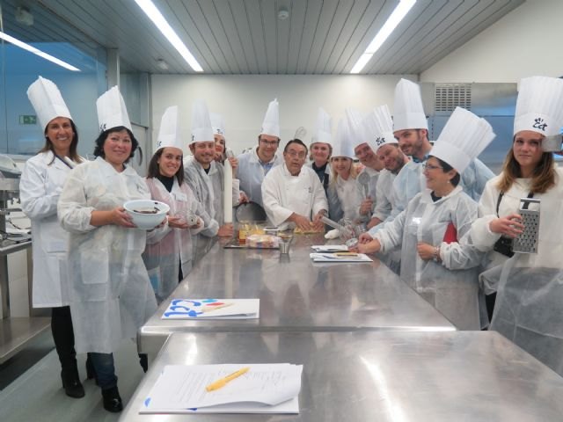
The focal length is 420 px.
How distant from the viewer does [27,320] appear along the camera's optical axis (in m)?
2.79

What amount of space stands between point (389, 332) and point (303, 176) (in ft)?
6.94

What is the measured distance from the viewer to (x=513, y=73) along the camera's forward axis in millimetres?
4195

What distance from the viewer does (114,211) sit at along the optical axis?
1.73 m

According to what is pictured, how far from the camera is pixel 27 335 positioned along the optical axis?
2521 mm

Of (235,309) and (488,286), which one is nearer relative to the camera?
(235,309)

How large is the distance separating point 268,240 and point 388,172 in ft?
3.41

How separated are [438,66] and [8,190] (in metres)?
5.56

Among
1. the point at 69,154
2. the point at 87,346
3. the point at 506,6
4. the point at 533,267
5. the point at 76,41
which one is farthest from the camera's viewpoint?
the point at 76,41

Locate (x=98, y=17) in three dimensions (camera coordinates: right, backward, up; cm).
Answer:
(-188, -428, 199)

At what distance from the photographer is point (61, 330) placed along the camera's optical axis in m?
2.09

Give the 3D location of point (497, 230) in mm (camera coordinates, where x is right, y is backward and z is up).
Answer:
(802, -1549, -74)

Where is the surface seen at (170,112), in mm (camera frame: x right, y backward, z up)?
(-636, -2381, 560)

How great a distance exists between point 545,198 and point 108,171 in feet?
5.93

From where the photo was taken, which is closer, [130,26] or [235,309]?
[235,309]

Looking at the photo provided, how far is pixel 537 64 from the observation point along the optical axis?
3801 millimetres

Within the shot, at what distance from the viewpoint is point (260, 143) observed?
3535 mm

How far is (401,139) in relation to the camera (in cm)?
234

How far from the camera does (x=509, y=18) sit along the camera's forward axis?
4.23 m

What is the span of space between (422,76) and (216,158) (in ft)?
15.5

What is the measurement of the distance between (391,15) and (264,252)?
10.9ft

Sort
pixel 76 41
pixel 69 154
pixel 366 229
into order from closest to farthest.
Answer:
pixel 69 154
pixel 366 229
pixel 76 41

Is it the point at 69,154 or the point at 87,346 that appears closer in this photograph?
the point at 87,346
